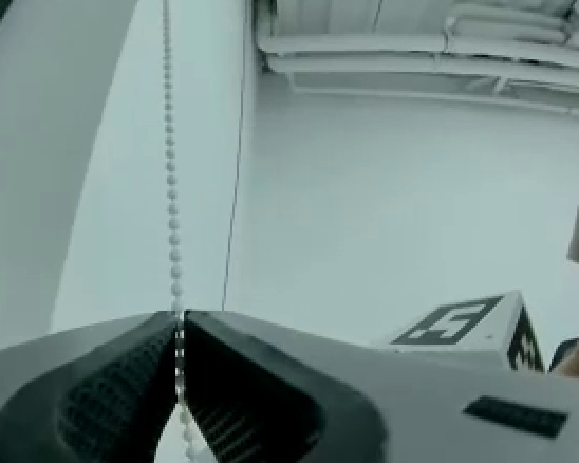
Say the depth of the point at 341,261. 1721 millimetres
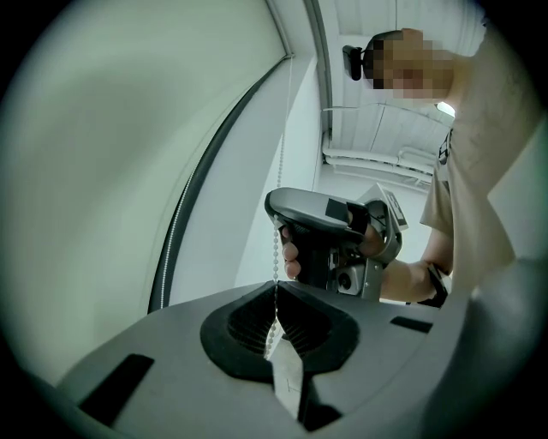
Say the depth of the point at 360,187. 1647 millimetres
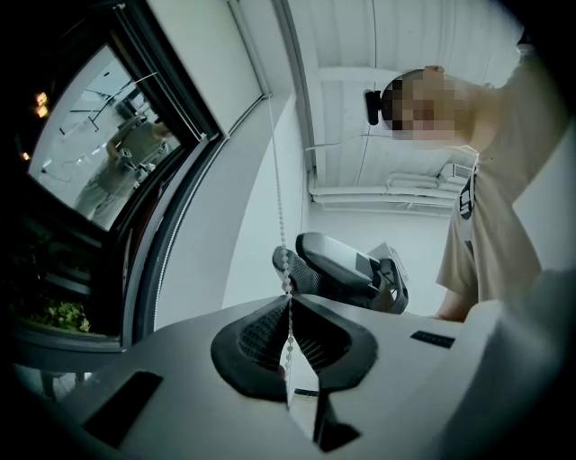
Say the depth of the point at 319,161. 1421 millimetres
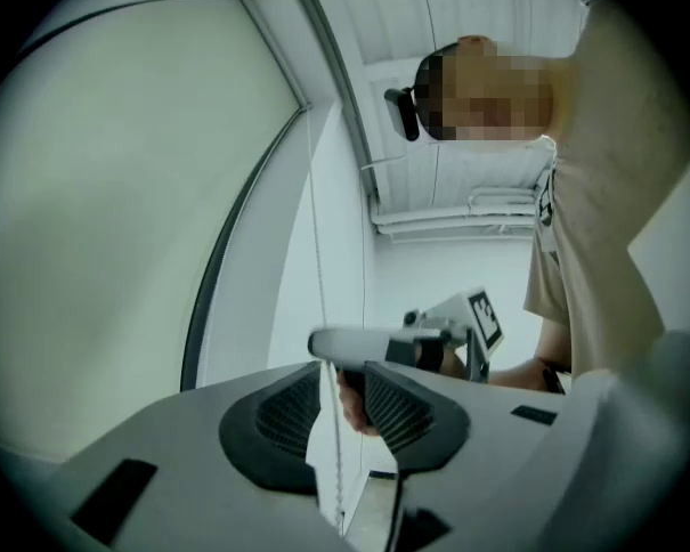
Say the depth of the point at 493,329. 131 millimetres
